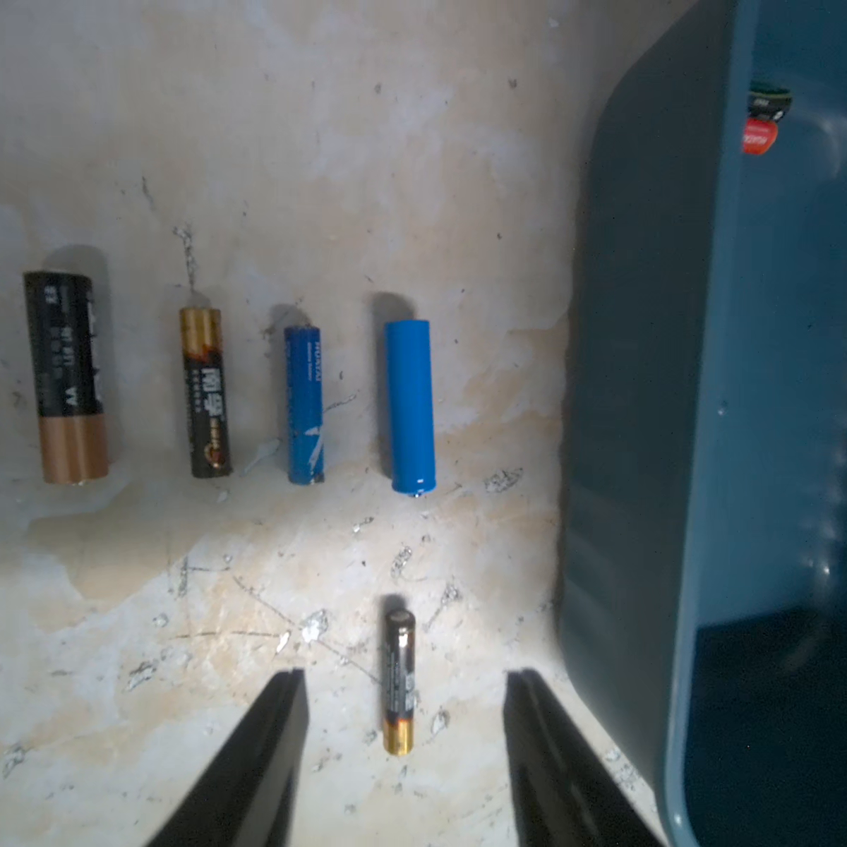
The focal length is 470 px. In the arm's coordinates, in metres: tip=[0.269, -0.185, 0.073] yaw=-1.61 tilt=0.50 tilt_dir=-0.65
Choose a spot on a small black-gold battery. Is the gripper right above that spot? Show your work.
Small black-gold battery: at (399, 622)
Where the gripper would land: (363, 577)
Error right in the image ~ 0.011 m
Error up in the image ~ -0.013 m
Image right, in the arm's axes = (cos(yaw), sin(yaw)) = (cos(-1.61), sin(-1.61)) = (-0.039, -0.999)
Image up, in the arm's axes = (-sin(yaw), cos(yaw)) = (0.999, -0.039)
Move = error right * image right + error up * image up = 0.011 * (-0.039, -0.999) + (-0.013) * (0.999, -0.039) = (-0.013, -0.010) m
Target = tip + move = (0.269, -0.185) + (-0.013, -0.010) = (0.256, -0.195) m
Length of the move = sqrt((-0.013)**2 + (-0.010)**2) = 0.016 m
Lined up (within 0.02 m)? 0.016 < 0.02, so yes
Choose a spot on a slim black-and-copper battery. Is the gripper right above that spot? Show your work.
Slim black-and-copper battery: at (202, 322)
Where the gripper would land: (363, 577)
Error right in the image ~ -0.044 m
Error up in the image ~ 0.073 m
Image right, in the arm's axes = (cos(yaw), sin(yaw)) = (cos(-1.61), sin(-1.61)) = (-0.039, -0.999)
Image up, in the arm's axes = (-sin(yaw), cos(yaw)) = (0.999, -0.039)
Move = error right * image right + error up * image up = -0.044 * (-0.039, -0.999) + 0.073 * (0.999, -0.039) = (0.075, 0.041) m
Target = tip + move = (0.269, -0.185) + (0.075, 0.041) = (0.344, -0.144) m
Length of the move = sqrt(0.075**2 + 0.041**2) = 0.085 m
Lined up (within 0.02 m)? 0.085 >= 0.02, so no
